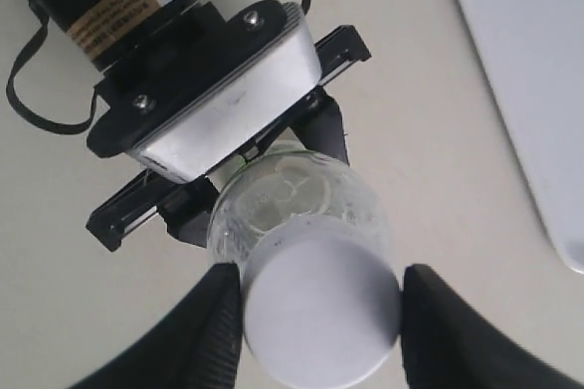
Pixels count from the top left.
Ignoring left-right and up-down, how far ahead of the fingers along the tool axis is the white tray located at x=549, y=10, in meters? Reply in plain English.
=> The forward distance from the fingertips along the approach axis to the white tray is 0.253 m.
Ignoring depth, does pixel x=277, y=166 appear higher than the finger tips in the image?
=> Yes.
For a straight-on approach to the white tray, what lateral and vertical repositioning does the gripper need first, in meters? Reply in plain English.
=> Aiming the tool tip at the white tray without moving forward requires 0.161 m right and 0.053 m up.
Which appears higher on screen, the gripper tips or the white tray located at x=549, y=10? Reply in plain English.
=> The white tray located at x=549, y=10 is higher in the photo.
